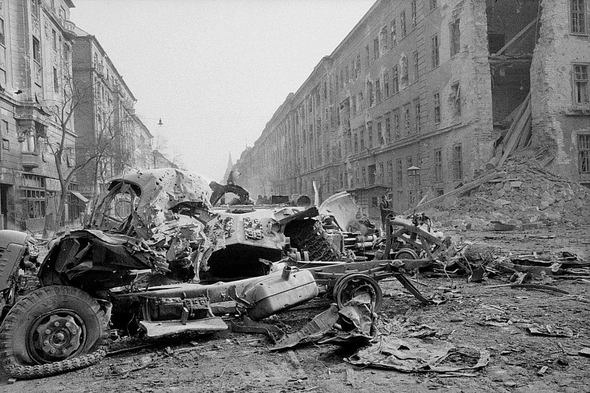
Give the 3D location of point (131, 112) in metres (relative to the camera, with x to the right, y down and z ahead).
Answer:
(-17.32, -8.86, 49.41)

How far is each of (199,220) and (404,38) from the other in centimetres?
2560

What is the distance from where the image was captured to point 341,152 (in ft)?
139

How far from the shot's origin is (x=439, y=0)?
24891mm

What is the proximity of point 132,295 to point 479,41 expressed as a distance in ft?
72.8

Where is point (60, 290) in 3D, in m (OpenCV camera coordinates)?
(-2.46, 0.99, 4.91)

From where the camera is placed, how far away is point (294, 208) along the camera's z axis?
29.3ft

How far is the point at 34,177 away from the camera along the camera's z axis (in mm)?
26516

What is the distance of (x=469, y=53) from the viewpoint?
22891 mm

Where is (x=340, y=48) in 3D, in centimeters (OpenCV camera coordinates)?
(402, -1298, 4106)

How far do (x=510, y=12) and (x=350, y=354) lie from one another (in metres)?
26.2

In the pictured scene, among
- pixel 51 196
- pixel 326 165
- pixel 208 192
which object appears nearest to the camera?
pixel 208 192

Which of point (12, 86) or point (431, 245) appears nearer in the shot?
point (431, 245)

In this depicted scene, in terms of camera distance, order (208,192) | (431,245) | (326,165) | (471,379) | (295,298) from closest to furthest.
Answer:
(471,379) < (295,298) < (208,192) < (431,245) < (326,165)

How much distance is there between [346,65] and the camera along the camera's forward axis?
40.5 metres

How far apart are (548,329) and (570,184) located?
17509 mm

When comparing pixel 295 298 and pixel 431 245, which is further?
pixel 431 245

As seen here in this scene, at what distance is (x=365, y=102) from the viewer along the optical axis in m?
36.2

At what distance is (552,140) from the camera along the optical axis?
2142cm

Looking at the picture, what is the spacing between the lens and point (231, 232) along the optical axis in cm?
757

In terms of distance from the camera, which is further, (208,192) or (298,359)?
(208,192)

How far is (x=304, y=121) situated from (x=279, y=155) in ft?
52.5

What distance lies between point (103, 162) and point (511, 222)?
2927cm
